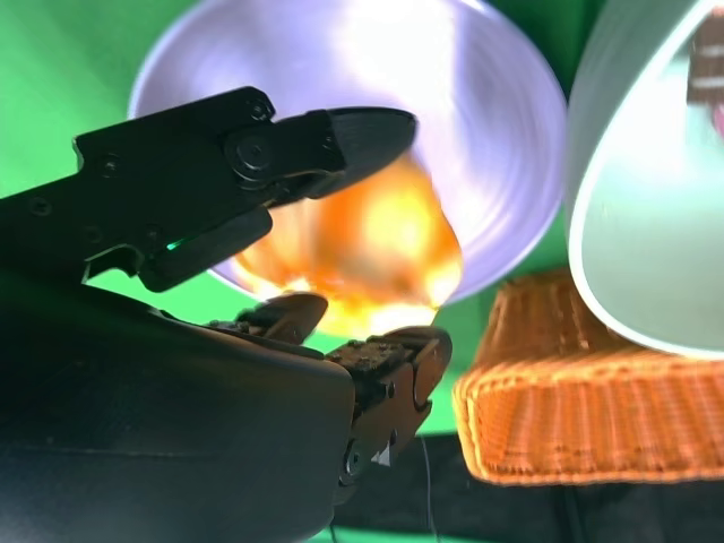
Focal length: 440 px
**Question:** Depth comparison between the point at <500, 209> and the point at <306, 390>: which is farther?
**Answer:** the point at <500, 209>

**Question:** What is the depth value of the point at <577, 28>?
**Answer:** 6.7 inches

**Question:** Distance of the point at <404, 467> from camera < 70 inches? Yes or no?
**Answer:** yes

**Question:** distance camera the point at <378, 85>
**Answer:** 7.3 inches

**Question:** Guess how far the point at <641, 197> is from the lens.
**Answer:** 8.0 inches

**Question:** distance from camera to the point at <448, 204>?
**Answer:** 9.0 inches

